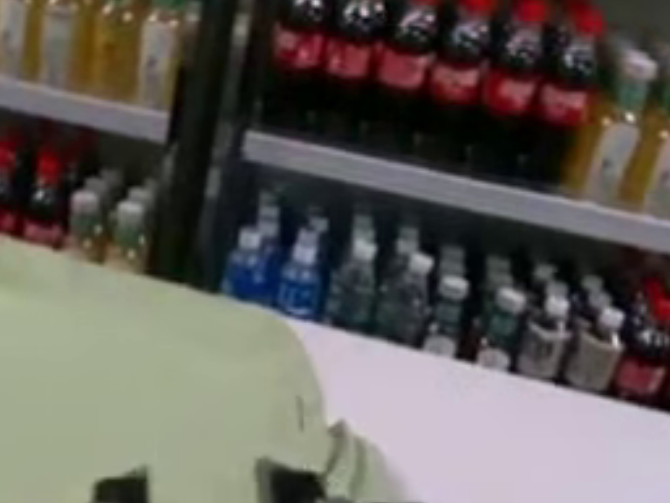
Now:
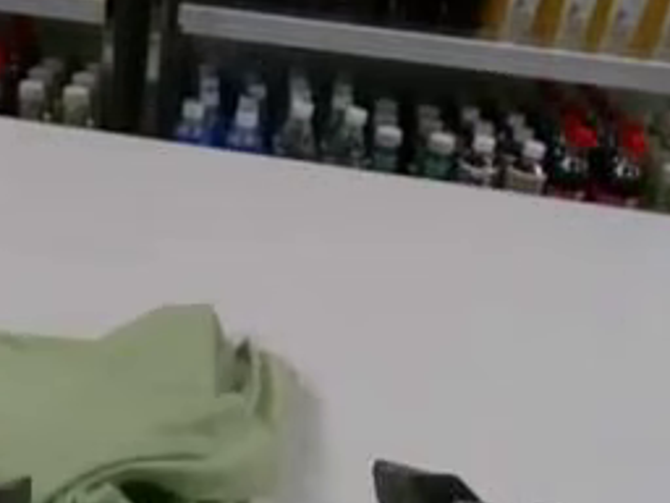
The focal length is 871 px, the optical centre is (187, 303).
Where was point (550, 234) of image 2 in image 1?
[653, 458]
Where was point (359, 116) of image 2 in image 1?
[424, 264]
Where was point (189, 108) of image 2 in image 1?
[245, 237]
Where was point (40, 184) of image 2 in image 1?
[51, 334]
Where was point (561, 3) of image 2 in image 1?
[651, 169]
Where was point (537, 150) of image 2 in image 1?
[615, 318]
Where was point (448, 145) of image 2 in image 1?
[518, 303]
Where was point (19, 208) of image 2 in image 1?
[20, 362]
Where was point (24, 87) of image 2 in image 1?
[78, 198]
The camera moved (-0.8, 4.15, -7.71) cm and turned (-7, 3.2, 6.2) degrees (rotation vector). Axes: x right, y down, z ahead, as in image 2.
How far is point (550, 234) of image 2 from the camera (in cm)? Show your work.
Same point in image 1: (653, 458)
Lens distortion: small
With the camera's turn undone = (653, 458) rotated by (7, -3.2, -6.2) degrees = (595, 301)
Disparity in y = 301 - 234 = 67 px
Pixels from centre = 301 - 303 = -2 px
Depth = (focal length × move down - pixels from centre × move ahead) / disparity = (871 × 4.15 - (-2) × (-7.71)) / 67 = (3614.65 - 15.42) / 67 = 3599.23 / 67 = 53.7 cm
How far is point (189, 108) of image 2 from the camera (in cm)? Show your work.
Same point in image 1: (245, 237)
Lens distortion: small
With the camera's turn undone = (245, 237) rotated by (7, -3.2, -6.2) degrees = (183, 125)
Disparity in y = 125 - 108 = 17 px
Pixels from centre = 125 - 303 = -178 px
Depth = (focal length × move down - pixels from centre × move ahead) / disparity = (871 × 4.15 - (-178) × (-7.71)) / 17 = (3614.65 - 1372.38) / 17 = 2242.27 / 17 = 131.9 cm
